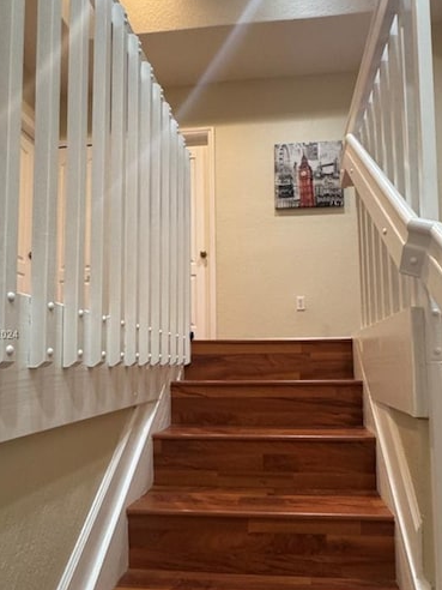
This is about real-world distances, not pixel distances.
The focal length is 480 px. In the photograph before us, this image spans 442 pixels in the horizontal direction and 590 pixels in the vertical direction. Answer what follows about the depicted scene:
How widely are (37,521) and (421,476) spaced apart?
99cm

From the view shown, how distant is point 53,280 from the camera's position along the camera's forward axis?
113 cm

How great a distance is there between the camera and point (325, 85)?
4077mm

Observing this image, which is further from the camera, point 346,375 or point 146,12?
point 146,12

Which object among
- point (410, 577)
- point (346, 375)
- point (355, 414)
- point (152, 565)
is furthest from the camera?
point (346, 375)

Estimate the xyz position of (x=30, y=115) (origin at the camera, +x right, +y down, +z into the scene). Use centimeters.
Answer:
(-142, -133, 383)

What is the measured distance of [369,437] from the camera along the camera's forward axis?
1.72m

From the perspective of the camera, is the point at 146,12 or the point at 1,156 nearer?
the point at 1,156

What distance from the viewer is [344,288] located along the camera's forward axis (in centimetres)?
386

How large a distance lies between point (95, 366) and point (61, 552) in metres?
0.48

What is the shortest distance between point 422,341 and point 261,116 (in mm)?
3370

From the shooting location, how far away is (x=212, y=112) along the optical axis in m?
4.23

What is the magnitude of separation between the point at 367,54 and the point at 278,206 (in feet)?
7.37

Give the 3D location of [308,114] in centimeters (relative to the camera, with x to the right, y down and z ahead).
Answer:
(73, -147, 408)

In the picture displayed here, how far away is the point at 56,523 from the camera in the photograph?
1191 mm

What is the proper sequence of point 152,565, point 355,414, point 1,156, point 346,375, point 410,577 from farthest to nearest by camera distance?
point 346,375, point 355,414, point 152,565, point 410,577, point 1,156

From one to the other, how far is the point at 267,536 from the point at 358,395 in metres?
0.77

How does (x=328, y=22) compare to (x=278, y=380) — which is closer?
(x=278, y=380)

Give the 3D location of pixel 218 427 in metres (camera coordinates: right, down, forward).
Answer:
(-0.01, 0.58, 2.04)

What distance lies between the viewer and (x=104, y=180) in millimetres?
1441

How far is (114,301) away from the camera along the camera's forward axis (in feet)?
4.70

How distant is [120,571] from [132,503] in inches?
8.2

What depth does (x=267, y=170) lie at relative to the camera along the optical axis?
4.10m
